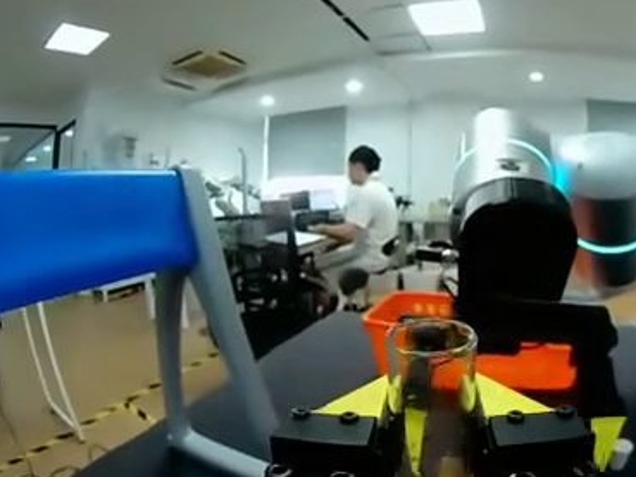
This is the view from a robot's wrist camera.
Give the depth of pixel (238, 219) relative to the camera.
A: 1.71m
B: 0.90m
A
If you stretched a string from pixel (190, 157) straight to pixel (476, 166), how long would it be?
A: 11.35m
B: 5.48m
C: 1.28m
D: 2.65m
B
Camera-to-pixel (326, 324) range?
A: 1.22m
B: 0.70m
B
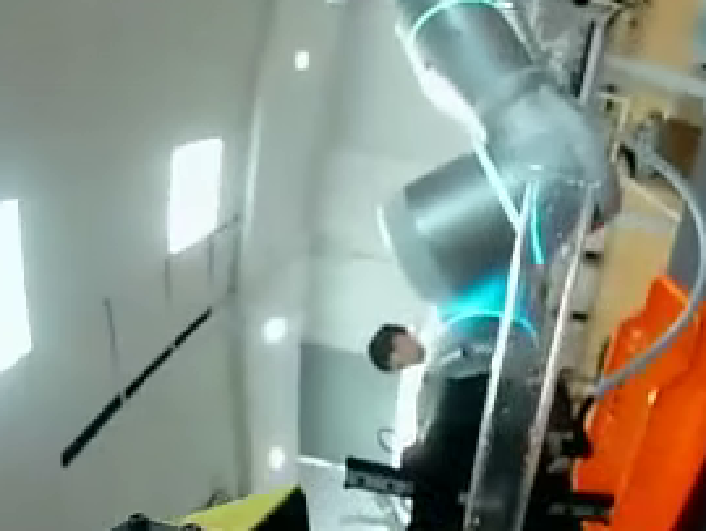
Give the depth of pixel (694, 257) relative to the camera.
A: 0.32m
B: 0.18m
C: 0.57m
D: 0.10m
C
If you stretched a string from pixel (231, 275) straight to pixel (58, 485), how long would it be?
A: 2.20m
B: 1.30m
A
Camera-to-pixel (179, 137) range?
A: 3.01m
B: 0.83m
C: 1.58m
A
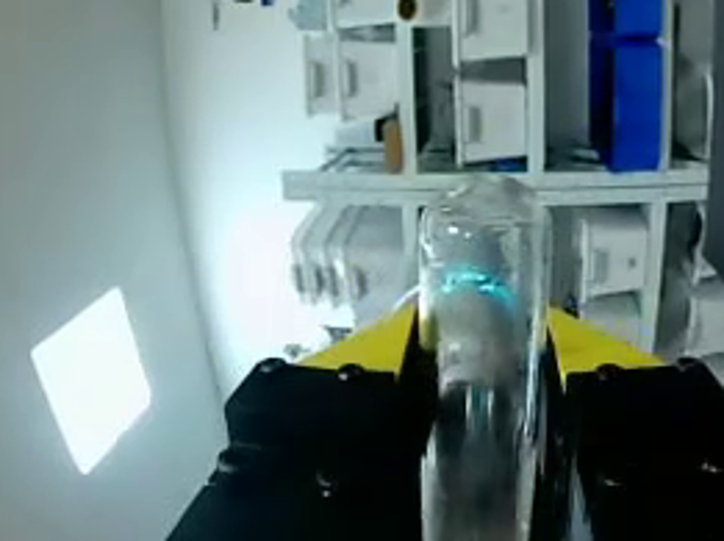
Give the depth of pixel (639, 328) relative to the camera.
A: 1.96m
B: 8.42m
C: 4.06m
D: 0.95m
A
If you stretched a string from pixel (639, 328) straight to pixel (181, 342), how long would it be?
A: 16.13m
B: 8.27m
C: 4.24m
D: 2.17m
D
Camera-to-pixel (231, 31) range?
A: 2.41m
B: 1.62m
A
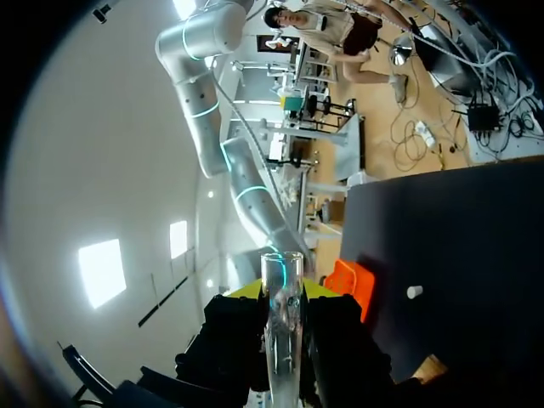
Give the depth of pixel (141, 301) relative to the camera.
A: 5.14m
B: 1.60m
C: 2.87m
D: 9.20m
B
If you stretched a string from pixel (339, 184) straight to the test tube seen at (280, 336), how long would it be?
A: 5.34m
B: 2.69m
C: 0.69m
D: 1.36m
B
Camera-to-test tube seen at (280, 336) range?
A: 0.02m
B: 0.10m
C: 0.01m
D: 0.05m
B
